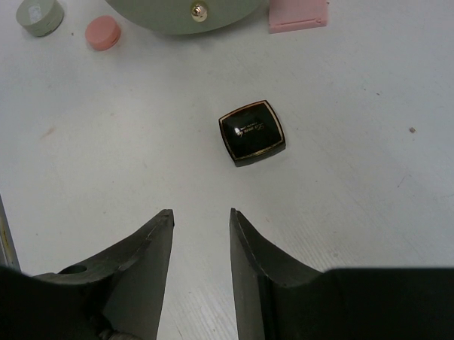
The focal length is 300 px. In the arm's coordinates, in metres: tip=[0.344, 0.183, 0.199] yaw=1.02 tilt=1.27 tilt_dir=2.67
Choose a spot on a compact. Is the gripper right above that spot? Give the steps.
Compact: pixel (252, 133)
Going straight down, the gripper lands at: (245, 261)
Gap right in the picture ≈ 0.015 m
Gap up in the picture ≈ 0.138 m
Picture right, in the arm's axes = (cos(yaw), sin(yaw)) = (cos(1.02), sin(1.02)) = (0.523, 0.852)
Picture up, in the arm's axes = (-sin(yaw), cos(yaw)) = (-0.852, 0.523)
Move = gap right × picture right + gap up × picture up = 0.015 × (0.523, 0.852) + 0.138 × (-0.852, 0.523) = (-0.110, 0.085) m
Goal = tip + move = (0.344, 0.183) + (-0.110, 0.085) = (0.234, 0.268) m
Distance to move = √((-0.110)² + 0.085²) = 0.139 m
Lined up (within 0.02 m)? 0.139 ≥ 0.02, so no
